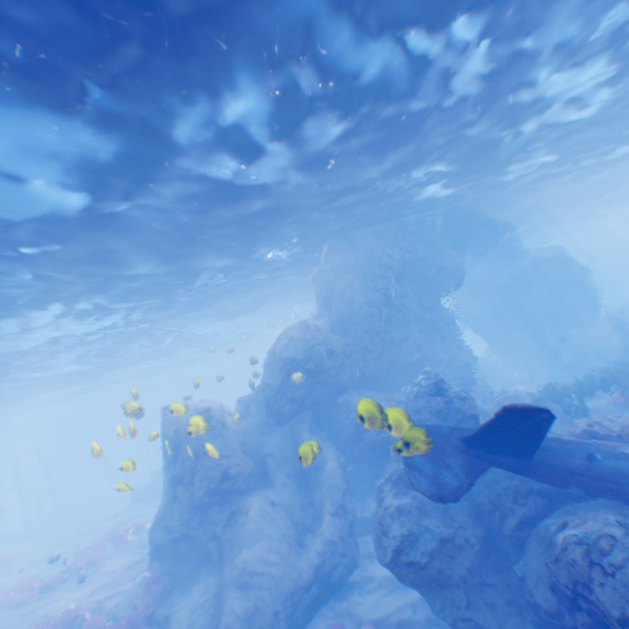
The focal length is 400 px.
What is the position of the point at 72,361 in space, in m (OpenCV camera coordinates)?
(-18.60, 3.62, 29.98)

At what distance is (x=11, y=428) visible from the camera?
62.7 m

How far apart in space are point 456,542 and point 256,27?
1226cm

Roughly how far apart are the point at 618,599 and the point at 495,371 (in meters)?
27.6

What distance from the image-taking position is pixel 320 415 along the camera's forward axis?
56.9 feet

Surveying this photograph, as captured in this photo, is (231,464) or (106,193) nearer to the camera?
(106,193)

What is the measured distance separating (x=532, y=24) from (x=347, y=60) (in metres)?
4.94

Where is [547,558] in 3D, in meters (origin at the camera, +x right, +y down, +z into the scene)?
(4.90, 5.16, 8.31)

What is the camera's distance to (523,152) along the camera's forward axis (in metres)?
18.4

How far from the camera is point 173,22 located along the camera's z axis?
7.11 meters

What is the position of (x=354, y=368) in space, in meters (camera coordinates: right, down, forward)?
(1.81, 2.49, 18.04)

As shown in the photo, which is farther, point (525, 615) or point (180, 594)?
point (180, 594)

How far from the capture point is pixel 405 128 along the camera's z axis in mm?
13096

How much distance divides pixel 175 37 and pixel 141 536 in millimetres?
25820

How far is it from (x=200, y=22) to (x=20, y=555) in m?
37.4

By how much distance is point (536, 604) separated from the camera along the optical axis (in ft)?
29.2

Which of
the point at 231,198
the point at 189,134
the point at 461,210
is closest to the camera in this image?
the point at 189,134

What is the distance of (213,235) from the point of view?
1618 centimetres

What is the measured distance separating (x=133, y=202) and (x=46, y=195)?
2263 millimetres

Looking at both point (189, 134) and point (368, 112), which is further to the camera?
point (368, 112)

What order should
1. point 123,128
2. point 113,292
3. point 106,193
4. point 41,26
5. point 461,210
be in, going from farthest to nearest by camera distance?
point 461,210
point 113,292
point 106,193
point 123,128
point 41,26

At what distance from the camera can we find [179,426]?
15005 mm

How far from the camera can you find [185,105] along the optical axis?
901 cm
